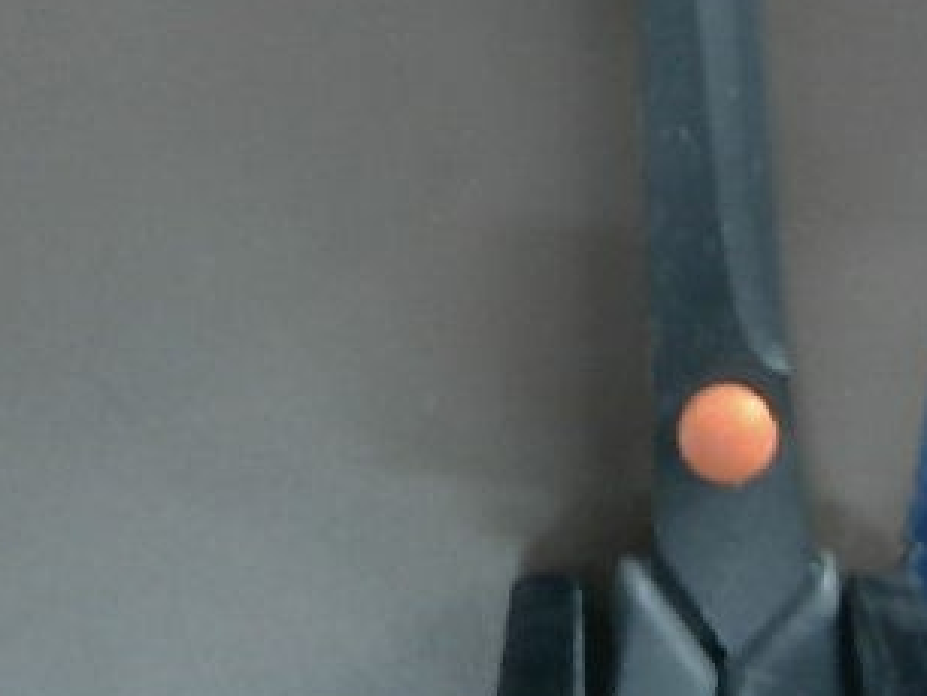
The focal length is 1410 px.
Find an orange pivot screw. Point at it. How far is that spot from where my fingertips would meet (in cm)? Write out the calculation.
Where the fingertips would meet: pixel (713, 665), depth ≈ 16.0 cm
Orange pivot screw: pixel (728, 428), depth ≈ 14.2 cm
Ahead = object depth - fingertip depth = 14.2 - 16.0 = -1.8 cm
Right of the fingertips ≈ 0.0 cm
Down from the fingertips ≈ -3.1 cm
Total distance = √(ahead² + right² + down²) = √((-1.8)² + 0.0² + (-3.1)²) = 3.6 cm
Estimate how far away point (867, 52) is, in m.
0.143
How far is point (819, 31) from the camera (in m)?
0.142
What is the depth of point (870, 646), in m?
0.142
